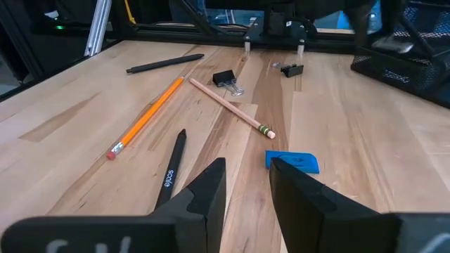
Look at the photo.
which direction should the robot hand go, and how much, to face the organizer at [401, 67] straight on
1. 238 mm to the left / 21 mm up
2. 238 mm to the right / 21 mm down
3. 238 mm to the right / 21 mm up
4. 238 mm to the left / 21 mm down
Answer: 3. 238 mm to the right / 21 mm up
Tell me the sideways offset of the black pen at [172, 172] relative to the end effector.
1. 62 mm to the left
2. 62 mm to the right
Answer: 1. 62 mm to the left
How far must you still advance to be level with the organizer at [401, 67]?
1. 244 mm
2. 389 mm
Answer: 1. 244 mm
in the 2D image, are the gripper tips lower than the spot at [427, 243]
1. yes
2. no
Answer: 2. no
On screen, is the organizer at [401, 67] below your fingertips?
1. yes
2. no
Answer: 2. no
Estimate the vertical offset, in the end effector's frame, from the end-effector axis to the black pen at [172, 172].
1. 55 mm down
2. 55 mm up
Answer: 1. 55 mm down
